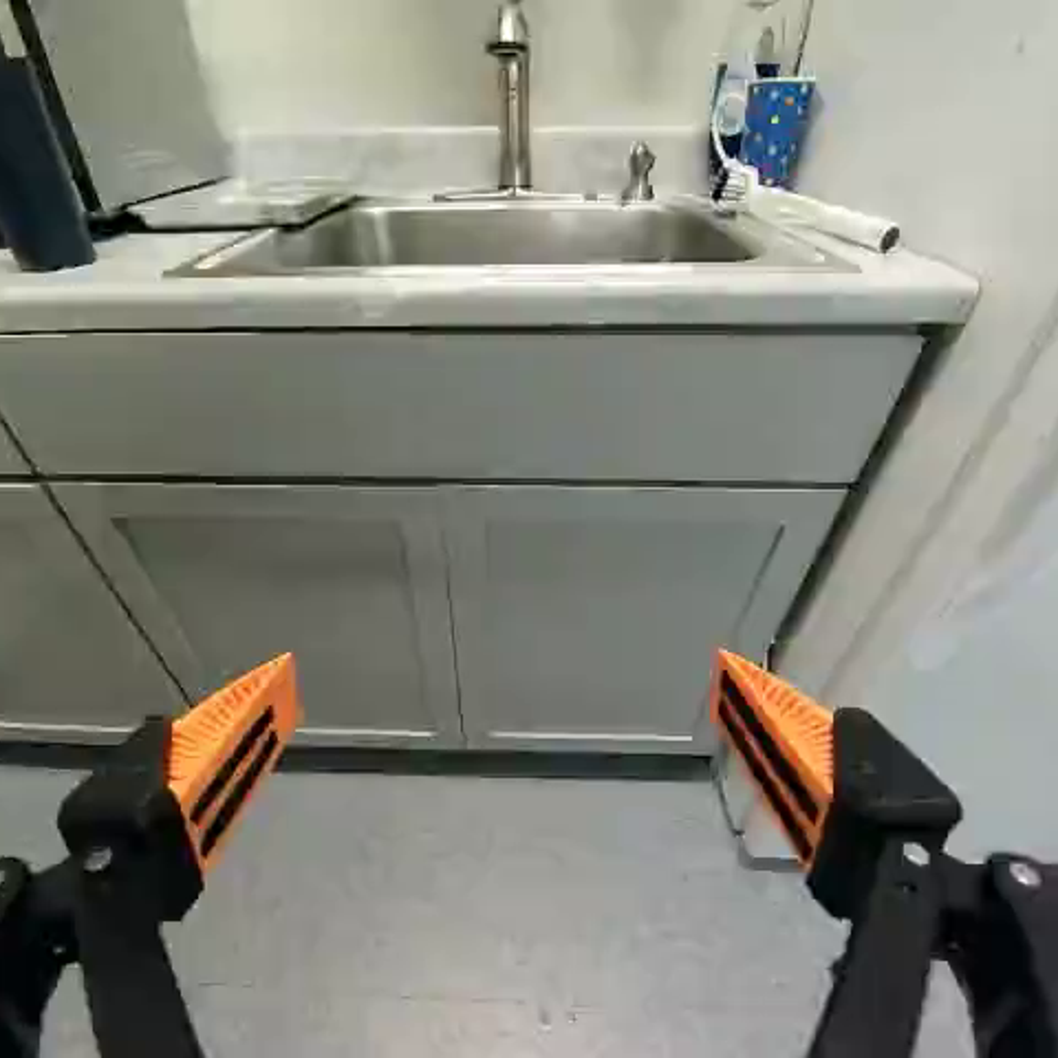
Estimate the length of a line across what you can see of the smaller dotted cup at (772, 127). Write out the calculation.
Physical span ≈ 8.0 cm
Endpoints: (745, 122), (803, 134)
Span in the image = √((803 − 745)² + (134 − 122)²) = 59 px
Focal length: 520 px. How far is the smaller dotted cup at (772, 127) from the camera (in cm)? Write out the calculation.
Depth = focal length × physical span / span in the image = 520 × 8.0 / 59 = 70.5 cm
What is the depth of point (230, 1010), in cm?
71.2
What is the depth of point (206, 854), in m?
0.13
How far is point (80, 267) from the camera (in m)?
0.51
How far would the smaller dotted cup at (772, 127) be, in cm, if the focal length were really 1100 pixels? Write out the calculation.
Depth = focal length × physical span / span in the image = 1100 × 8.0 / 59 = 149.2 cm
